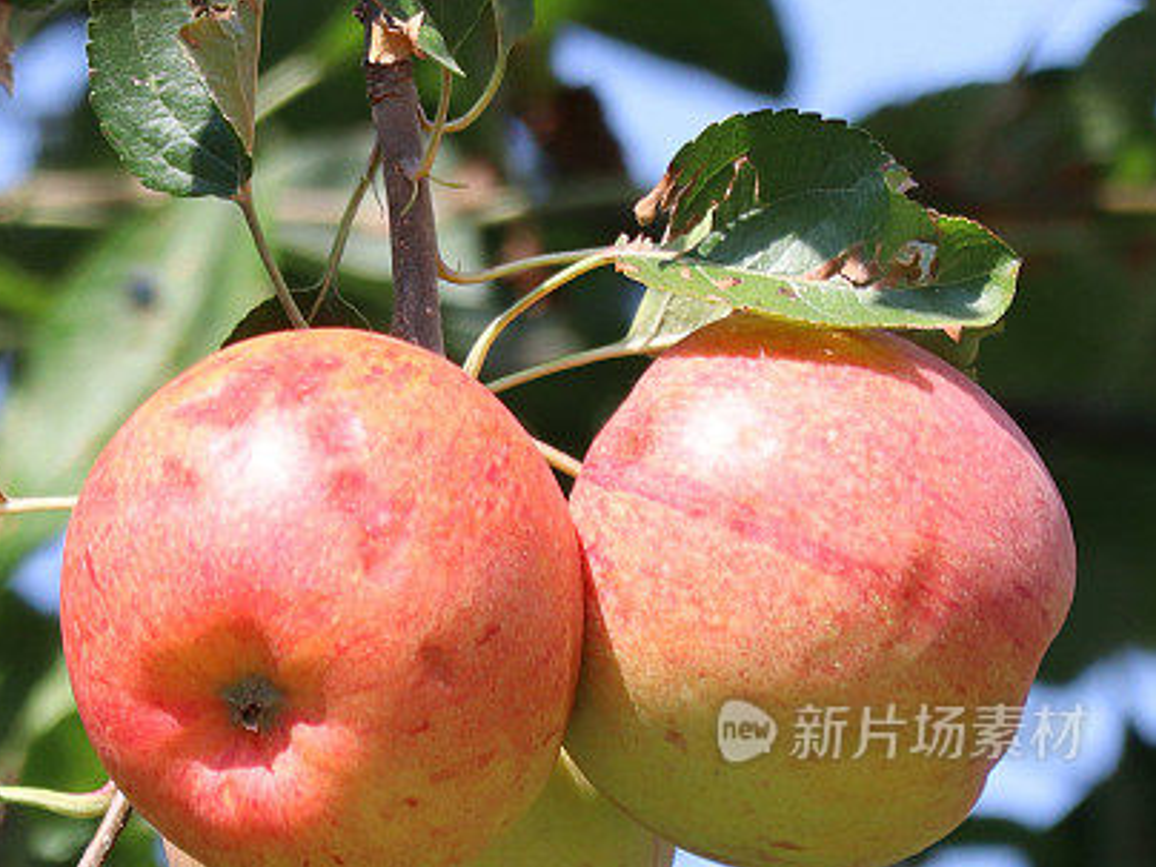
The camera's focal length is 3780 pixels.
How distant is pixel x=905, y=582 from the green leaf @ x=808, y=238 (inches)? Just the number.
2.0
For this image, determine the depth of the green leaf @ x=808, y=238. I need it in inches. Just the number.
21.0
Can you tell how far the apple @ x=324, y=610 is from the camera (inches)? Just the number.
19.7
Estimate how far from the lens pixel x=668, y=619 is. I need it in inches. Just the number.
20.6
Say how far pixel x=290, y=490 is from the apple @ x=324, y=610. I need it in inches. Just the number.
0.7
